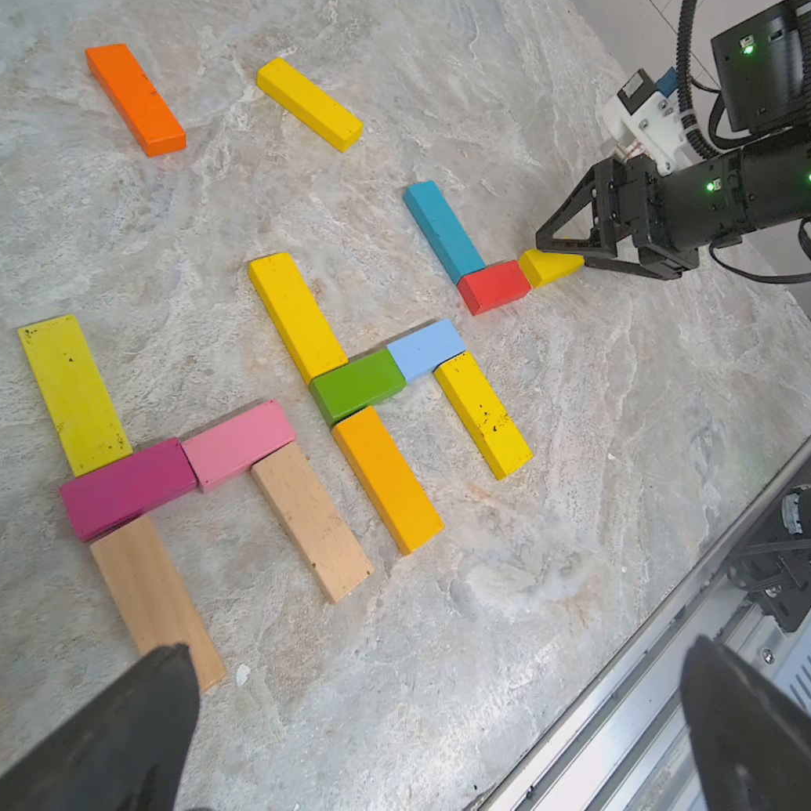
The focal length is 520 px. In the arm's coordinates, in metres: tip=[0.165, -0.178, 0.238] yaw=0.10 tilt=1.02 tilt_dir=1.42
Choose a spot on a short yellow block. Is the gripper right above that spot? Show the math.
Short yellow block: pixel (552, 268)
Spot straight below the gripper: (280, 666)
Gap right in the image ≈ 0.189 m
Gap up in the image ≈ 0.290 m
Image right, in the arm's axes = (cos(yaw), sin(yaw)) = (cos(0.10), sin(0.10)) = (0.995, 0.100)
Image up, in the arm's axes = (-sin(yaw), cos(yaw)) = (-0.100, 0.995)
Move = gap right * image right + gap up * image up = 0.189 * (0.995, 0.100) + 0.290 * (-0.100, 0.995) = (0.159, 0.307) m
Target = tip + move = (0.165, -0.178) + (0.159, 0.307) = (0.324, 0.129) m
Length of the move = sqrt(0.159^2 + 0.307^2) = 0.346 m
Lined up (within 0.02 m)? 0.346 >= 0.02, so no
